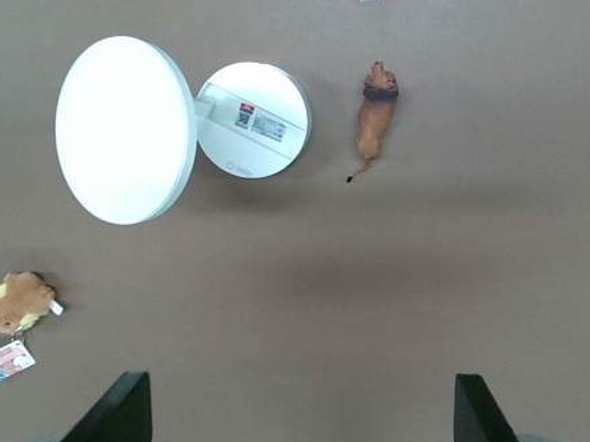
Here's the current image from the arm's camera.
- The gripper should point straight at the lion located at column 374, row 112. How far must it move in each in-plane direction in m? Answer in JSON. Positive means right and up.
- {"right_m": 0.045, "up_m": 0.107}
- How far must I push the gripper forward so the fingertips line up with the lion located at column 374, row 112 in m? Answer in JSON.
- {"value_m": 0.333}
